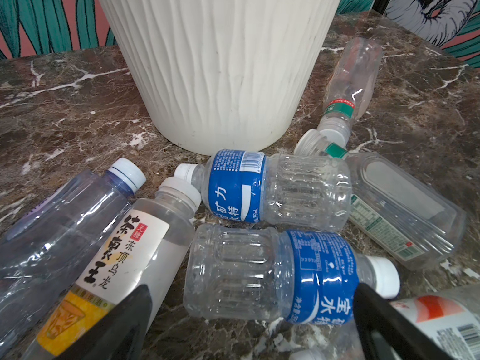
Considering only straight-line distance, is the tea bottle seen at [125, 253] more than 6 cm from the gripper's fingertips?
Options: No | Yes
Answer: Yes
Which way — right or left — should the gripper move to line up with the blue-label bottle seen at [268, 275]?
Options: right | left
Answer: right
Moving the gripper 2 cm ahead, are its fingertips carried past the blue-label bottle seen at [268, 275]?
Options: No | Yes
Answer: No
